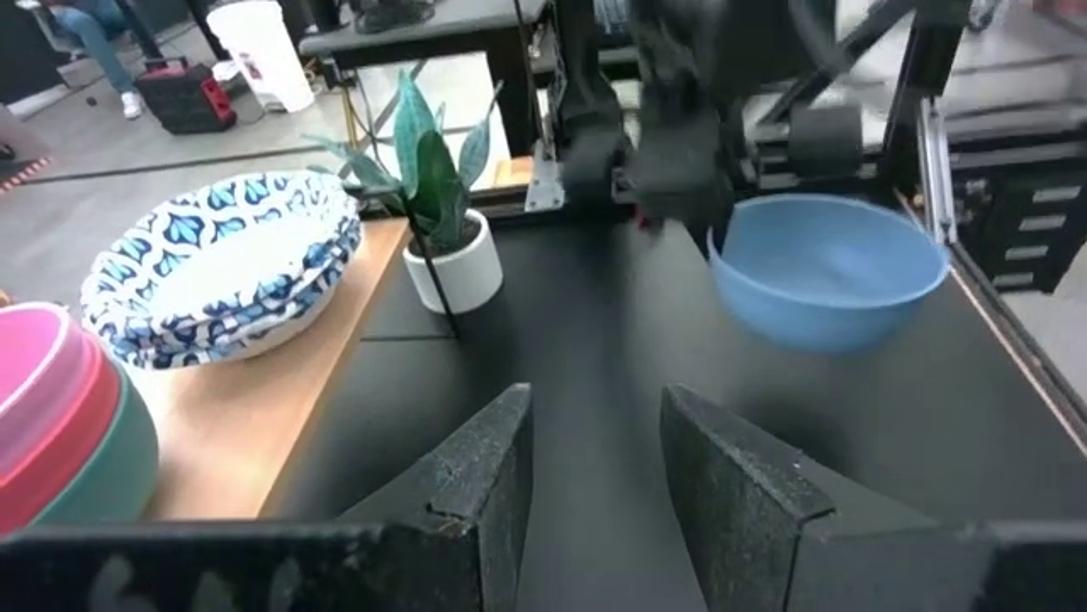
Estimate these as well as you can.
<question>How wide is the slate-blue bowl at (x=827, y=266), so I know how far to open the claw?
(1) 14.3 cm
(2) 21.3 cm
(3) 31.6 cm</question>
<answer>1</answer>
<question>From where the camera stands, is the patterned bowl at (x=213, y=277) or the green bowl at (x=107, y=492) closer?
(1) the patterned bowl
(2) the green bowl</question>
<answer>2</answer>
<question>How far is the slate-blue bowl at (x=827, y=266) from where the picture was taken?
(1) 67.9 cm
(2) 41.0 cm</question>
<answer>2</answer>
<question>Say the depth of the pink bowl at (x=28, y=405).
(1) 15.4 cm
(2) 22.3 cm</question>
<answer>2</answer>
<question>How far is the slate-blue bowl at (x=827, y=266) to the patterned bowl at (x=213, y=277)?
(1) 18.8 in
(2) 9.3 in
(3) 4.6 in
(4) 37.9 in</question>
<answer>1</answer>
